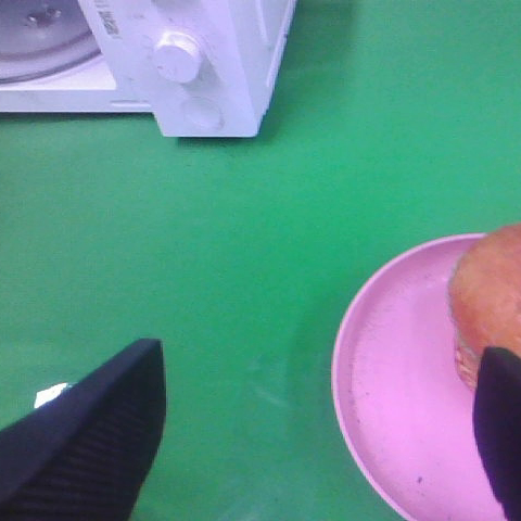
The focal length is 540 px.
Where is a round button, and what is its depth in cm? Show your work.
Position in the image: (178, 56)
Opposite edges: (169, 80), (186, 34)
Size in pixels = sqrt((186 - 169)^2 + (80 - 34)^2) = 49 px
Real size: about 3.9 cm
Distance from the camera = focal length * real size / size in pixels = 540 * 3.9 / 49 = 43.0 cm
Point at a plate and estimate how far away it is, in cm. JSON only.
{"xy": [403, 402], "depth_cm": 34.3}
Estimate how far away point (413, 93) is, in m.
0.547
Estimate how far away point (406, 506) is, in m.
0.297
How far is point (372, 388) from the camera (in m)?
0.350
